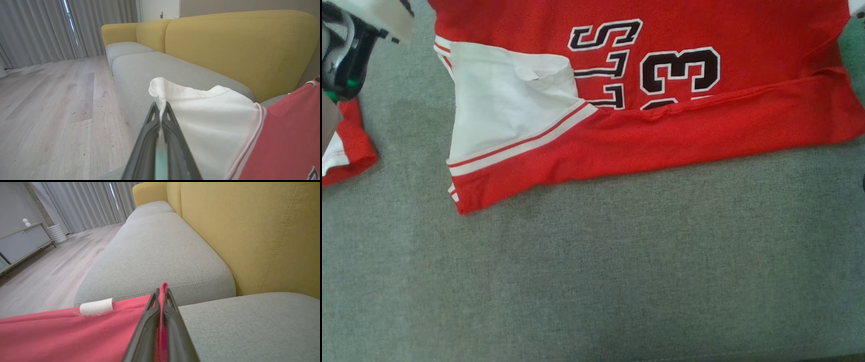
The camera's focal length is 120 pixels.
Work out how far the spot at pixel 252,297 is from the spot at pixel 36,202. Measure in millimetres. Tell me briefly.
About 3513 mm, straight-line.

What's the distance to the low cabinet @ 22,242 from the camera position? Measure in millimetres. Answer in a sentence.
It's about 1731 mm away.

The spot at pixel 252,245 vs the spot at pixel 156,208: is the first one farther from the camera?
No.

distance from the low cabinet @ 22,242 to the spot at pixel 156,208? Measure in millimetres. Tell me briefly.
Straight line: 2055 mm.

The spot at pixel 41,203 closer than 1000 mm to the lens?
No.

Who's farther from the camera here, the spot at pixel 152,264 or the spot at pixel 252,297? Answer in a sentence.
The spot at pixel 152,264 is the farther one.

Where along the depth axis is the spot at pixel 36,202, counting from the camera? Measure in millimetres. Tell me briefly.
2165 mm.

